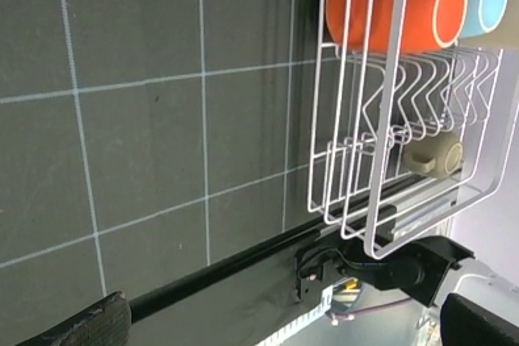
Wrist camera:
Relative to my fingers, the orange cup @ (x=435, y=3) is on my right.
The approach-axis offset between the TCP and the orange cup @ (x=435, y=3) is 0.32 m.
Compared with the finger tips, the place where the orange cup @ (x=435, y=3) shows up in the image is higher.
